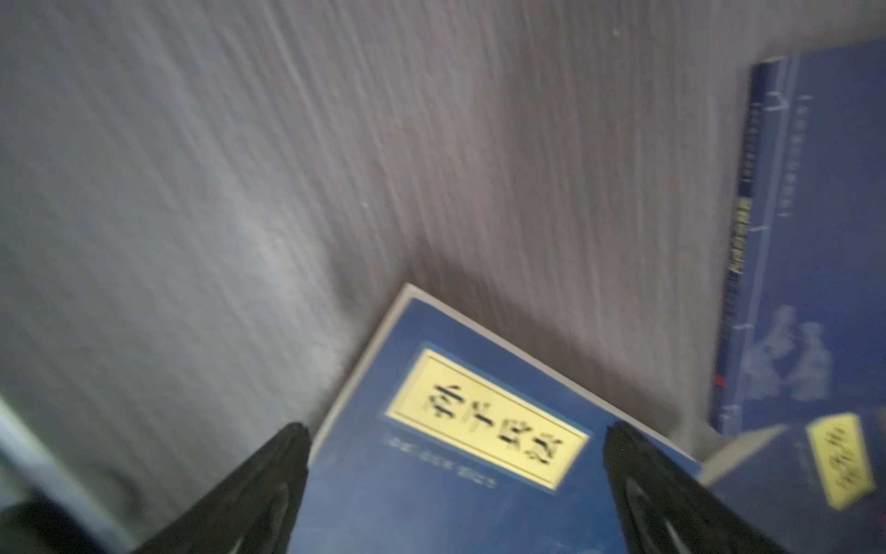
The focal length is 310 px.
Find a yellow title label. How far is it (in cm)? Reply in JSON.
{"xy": [447, 402], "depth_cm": 12.7}
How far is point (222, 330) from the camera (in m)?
0.12
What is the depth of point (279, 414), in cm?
13.5
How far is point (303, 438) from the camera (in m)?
0.10
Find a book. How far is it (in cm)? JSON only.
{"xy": [801, 349], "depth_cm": 16.8}
